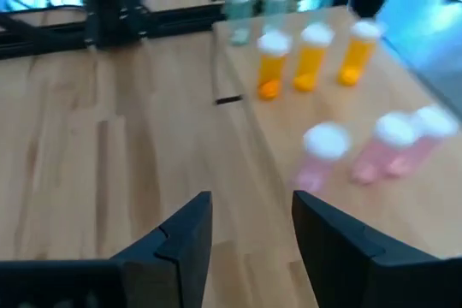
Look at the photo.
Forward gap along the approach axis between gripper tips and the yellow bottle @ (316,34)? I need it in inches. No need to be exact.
The fingertips would draw even with the yellow bottle @ (316,34) after a forward move of 7 in.
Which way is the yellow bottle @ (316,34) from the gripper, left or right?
Relative to my fingers, the yellow bottle @ (316,34) is on my right.
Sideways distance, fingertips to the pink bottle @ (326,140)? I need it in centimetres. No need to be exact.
The side-to-side move that centers the gripper on the pink bottle @ (326,140) is 5 cm to the right.
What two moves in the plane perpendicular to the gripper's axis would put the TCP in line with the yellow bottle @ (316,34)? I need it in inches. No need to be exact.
To center the yellow bottle @ (316,34) on the tool axis, the gripper moves 3 in to the right and 3 in up.
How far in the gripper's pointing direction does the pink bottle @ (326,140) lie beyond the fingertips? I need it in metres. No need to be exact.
Only counting the approach direction, the pink bottle @ (326,140) is forward of the fingertip plane by 0.08 m.
